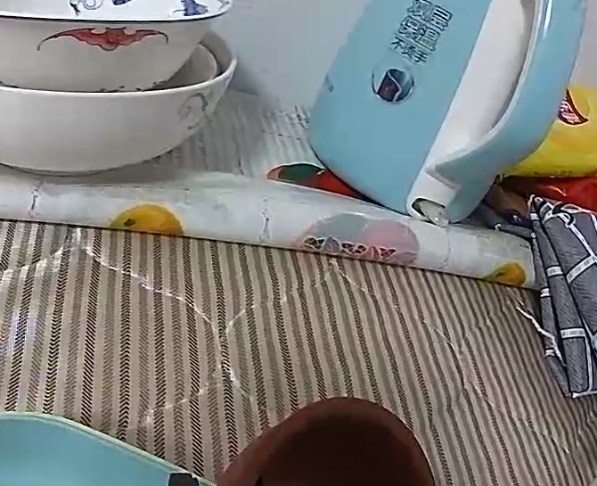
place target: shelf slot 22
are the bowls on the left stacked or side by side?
stacked, one inside the other
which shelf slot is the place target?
slot 22
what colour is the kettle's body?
The kettle's body is light blue with a white section.
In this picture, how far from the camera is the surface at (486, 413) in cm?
29.1
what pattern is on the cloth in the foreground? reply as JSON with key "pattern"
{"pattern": "stripes"}
